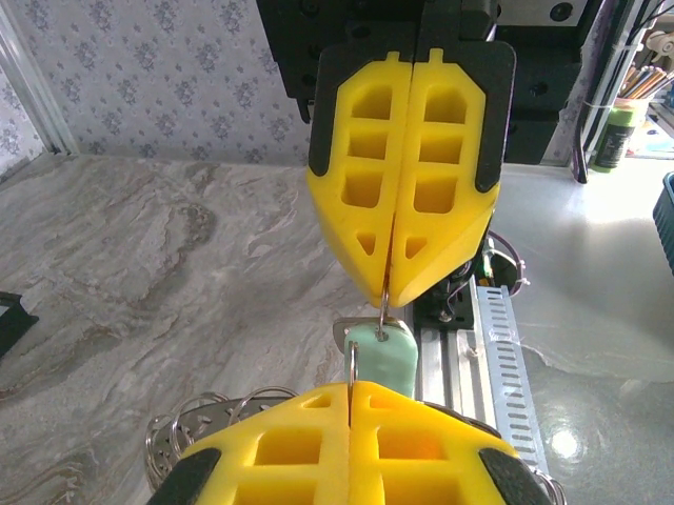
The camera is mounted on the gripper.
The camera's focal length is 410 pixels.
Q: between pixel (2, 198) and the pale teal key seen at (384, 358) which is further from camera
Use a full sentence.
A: Measured from the camera, the farther of pixel (2, 198) and the pale teal key seen at (384, 358) is pixel (2, 198).
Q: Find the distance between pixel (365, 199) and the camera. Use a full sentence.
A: Pixel (365, 199) appears at a camera distance of 114 mm.
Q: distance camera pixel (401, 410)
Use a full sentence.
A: Along the camera's viewing axis, pixel (401, 410) is 75 mm out.
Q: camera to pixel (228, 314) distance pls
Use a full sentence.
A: Pixel (228, 314) appears at a camera distance of 496 mm.
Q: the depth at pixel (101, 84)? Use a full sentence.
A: The depth at pixel (101, 84) is 780 mm.
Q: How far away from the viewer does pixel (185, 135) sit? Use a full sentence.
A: From the look of it, pixel (185, 135) is 829 mm from the camera.
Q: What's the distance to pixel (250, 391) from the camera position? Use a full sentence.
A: From the look of it, pixel (250, 391) is 421 mm from the camera.
